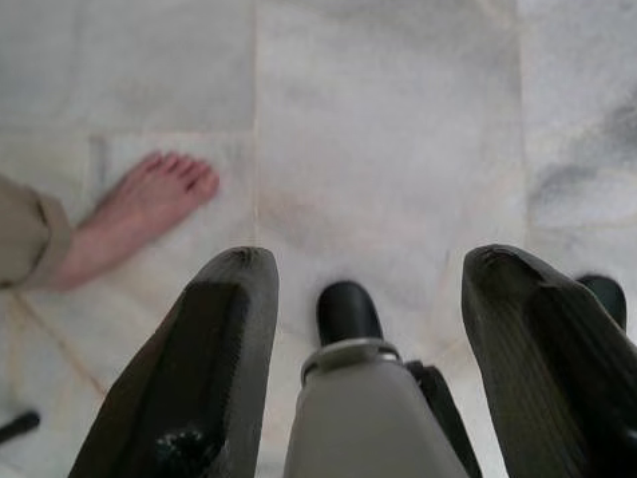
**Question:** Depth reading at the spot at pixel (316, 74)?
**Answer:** 663 millimeters

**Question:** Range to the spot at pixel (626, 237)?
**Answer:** 634 millimeters

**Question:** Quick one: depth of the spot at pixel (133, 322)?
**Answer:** 670 millimeters

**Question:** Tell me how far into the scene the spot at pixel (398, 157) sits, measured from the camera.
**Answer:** 653 millimeters

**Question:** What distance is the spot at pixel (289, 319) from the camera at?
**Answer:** 656 millimeters

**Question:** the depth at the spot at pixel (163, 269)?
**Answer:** 669 millimeters

